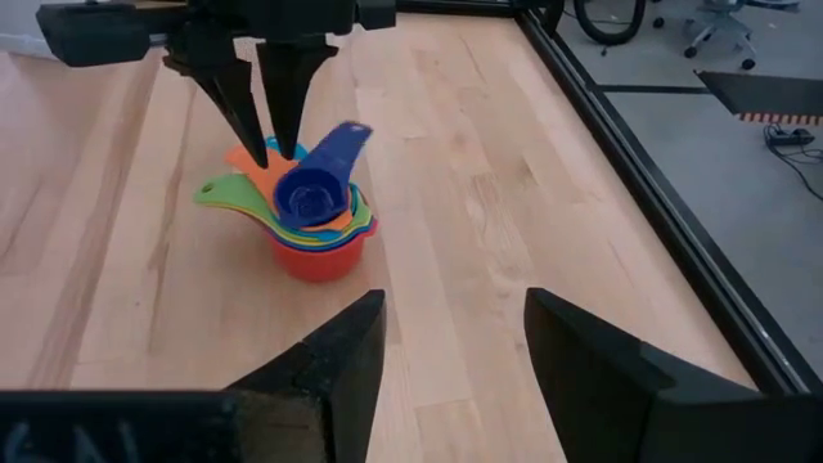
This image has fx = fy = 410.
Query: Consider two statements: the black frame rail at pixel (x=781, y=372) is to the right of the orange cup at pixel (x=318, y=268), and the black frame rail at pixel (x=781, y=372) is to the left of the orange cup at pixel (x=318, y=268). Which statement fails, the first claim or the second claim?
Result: the second claim
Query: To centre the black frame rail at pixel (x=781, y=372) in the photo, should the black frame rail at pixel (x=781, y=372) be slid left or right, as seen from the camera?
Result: left
